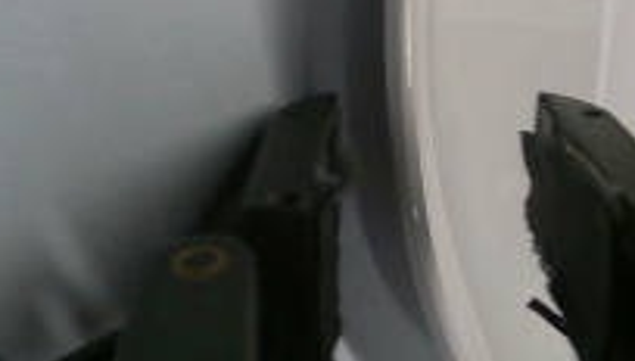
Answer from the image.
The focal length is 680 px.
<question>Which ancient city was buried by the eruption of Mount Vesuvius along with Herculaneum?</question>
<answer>Pompeii</answer>
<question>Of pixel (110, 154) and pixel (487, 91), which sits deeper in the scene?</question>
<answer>pixel (487, 91)</answer>
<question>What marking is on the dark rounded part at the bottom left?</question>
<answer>An orange-yellow ring</answer>
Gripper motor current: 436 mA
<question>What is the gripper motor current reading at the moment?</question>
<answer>436 mA</answer>
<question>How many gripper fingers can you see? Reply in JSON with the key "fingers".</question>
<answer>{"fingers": 2}</answer>
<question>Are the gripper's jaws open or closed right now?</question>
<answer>Open</answer>
